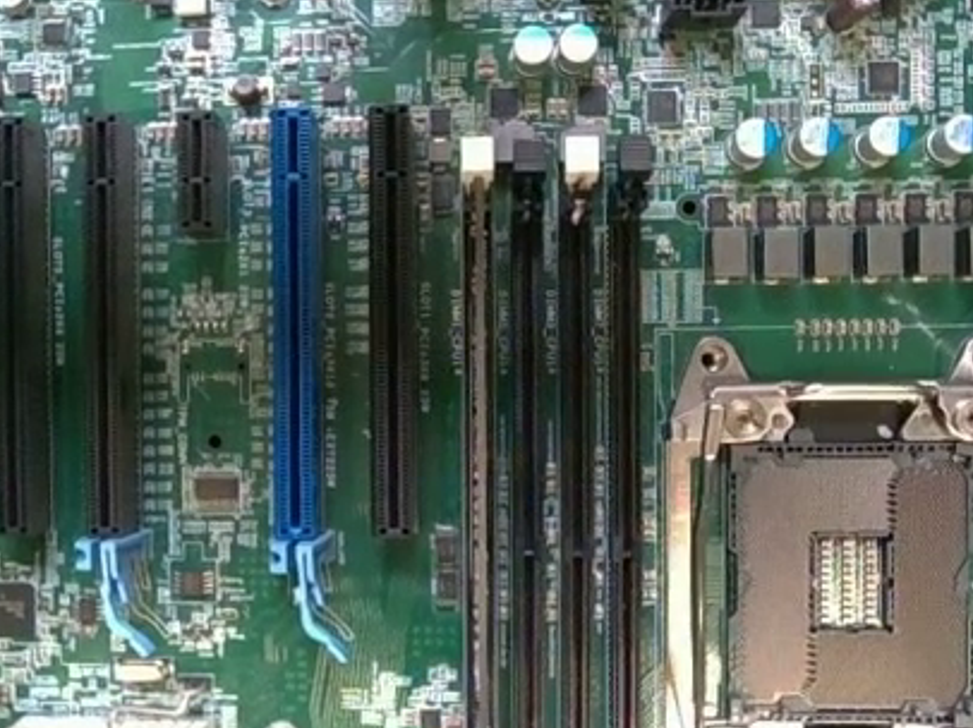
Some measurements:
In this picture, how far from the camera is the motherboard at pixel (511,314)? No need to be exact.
20 centimeters

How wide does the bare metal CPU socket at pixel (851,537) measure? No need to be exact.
5 centimeters

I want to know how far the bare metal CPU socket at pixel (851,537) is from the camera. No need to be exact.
20 centimeters

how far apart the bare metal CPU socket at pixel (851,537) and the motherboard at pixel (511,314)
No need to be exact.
9 centimeters

